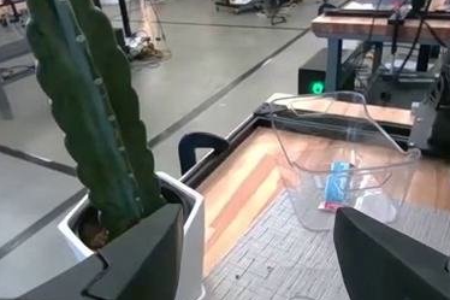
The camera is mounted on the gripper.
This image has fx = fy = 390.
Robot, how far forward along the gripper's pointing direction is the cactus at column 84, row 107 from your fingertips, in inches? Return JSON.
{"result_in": 8.0}
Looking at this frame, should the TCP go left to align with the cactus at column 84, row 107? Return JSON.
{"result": true}
